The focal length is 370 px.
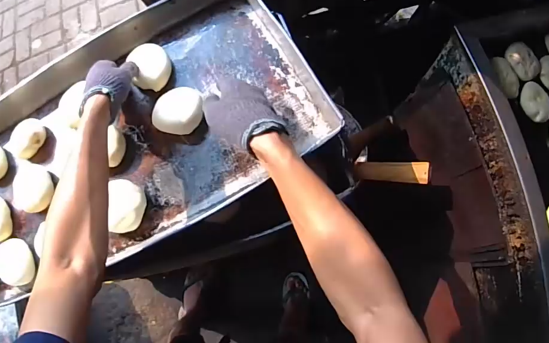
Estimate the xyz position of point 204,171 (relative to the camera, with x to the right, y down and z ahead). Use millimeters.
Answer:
(-108, 0, 572)

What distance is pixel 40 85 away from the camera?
580mm

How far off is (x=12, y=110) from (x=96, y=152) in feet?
1.124

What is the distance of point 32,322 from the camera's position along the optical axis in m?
0.258

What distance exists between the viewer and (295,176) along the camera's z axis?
39.8cm

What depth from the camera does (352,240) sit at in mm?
365

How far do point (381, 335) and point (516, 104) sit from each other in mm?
664

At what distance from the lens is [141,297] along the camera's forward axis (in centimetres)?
133.1

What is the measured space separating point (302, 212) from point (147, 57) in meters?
0.384

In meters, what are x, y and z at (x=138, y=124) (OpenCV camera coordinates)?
(-0.230, -0.077, 0.593)

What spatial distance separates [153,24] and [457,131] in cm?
62.2

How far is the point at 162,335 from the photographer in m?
1.316

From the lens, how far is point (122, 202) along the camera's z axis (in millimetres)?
522

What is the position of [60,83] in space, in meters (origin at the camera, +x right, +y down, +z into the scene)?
(-0.401, -0.159, 0.596)

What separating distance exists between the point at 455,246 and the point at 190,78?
693 millimetres

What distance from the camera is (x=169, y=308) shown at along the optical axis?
51.75 inches

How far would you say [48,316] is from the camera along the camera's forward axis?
10.58 inches
